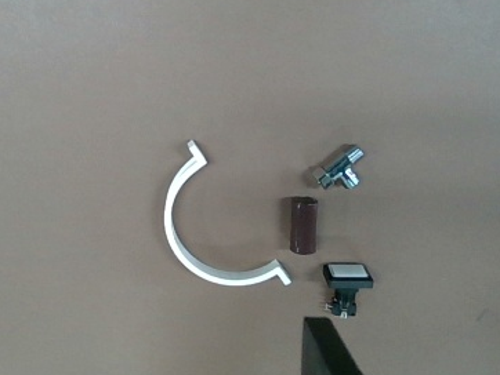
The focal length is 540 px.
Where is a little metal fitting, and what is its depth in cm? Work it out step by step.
Location: (334, 170)
Edge pixels: (323, 188), (362, 153)
Apparent span = sqrt((362 - 323)^2 + (188 - 153)^2) = 52 px
True span ≈ 5.8 cm
Distance from the camera = focal length * true span / apparent span = 540 * 5.8 / 52 = 60.2 cm
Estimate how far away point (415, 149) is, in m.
0.606
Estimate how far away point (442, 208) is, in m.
0.619
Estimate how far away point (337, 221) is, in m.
0.624
